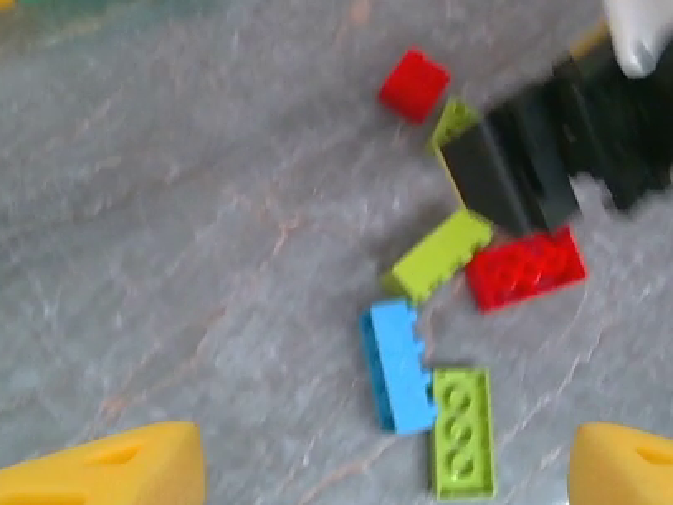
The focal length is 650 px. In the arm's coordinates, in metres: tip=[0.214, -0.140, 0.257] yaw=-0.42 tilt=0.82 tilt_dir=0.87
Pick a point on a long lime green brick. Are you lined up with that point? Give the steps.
Long lime green brick: pixel (463, 449)
Going straight down, the gripper lands at: (249, 438)
Offset right in the picture ~ 0.111 m
Offset up in the picture ~ -0.006 m
Picture right, in the arm's axes = (cos(yaw), sin(yaw)) = (cos(-0.42), sin(-0.42)) = (0.913, -0.408)
Picture up, in the arm's axes = (-sin(yaw), cos(yaw)) = (0.408, 0.913)
Move = offset right * picture right + offset up * picture up = 0.111 * (0.913, -0.408) + (-0.006) * (0.408, 0.913) = (0.099, -0.051) m
New position = tip + move = (0.214, -0.140) + (0.099, -0.051) = (0.313, -0.191) m
Length of the move = sqrt(0.099**2 + (-0.051)**2) = 0.111 m
Lined up (within 0.02 m)? 0.111 >= 0.02, so no
